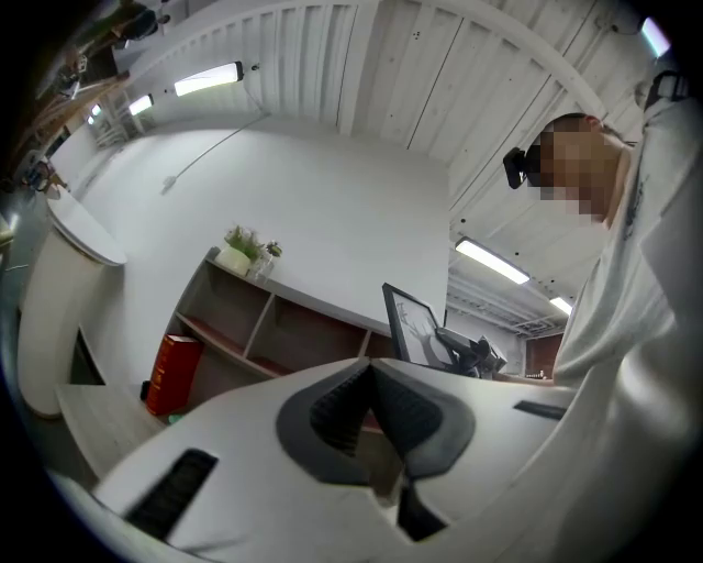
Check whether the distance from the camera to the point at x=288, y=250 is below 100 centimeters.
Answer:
Yes
